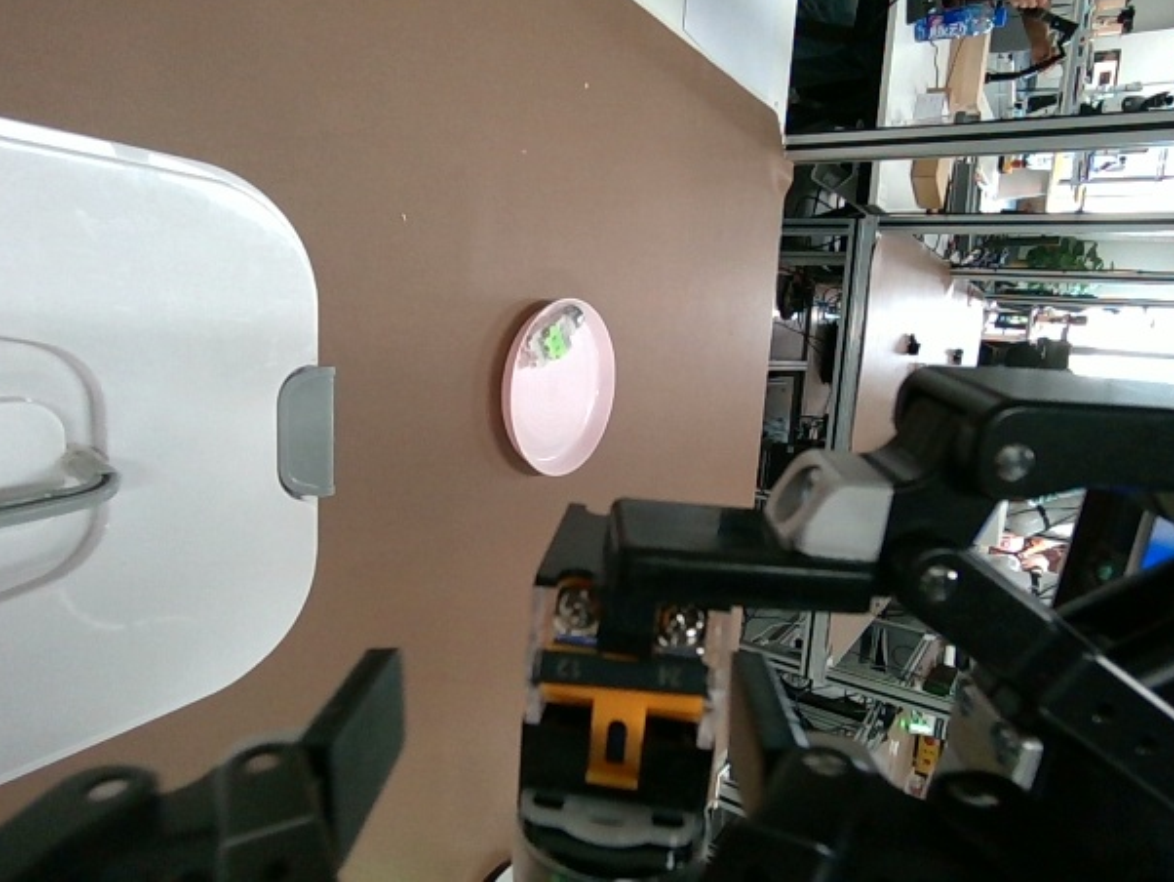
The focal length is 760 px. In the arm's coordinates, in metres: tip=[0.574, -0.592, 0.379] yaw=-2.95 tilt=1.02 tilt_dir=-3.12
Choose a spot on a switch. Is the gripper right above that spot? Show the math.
Switch: pixel (617, 695)
Spot straight below the gripper: (565, 707)
Error right in the picture ≈ 0.007 m
Error up in the picture ≈ 0.003 m
Picture right, in the arm's axes = (cos(yaw), sin(yaw)) = (cos(-2.95), sin(-2.95)) = (-0.982, -0.190)
Picture up, in the arm's axes = (-sin(yaw), cos(yaw)) = (0.190, -0.982)
Move = error right · picture right + error up · picture up = 0.007 · (-0.982, -0.190) + 0.003 · (0.190, -0.982) = (-0.006, -0.004) m
Target = tip + move = (0.574, -0.592) + (-0.006, -0.004) = (0.568, -0.596) m
Distance to move = √((-0.006)² + (-0.004)²) = 0.007 m
Lined up (within 0.02 m)? 0.007 < 0.02, so yes
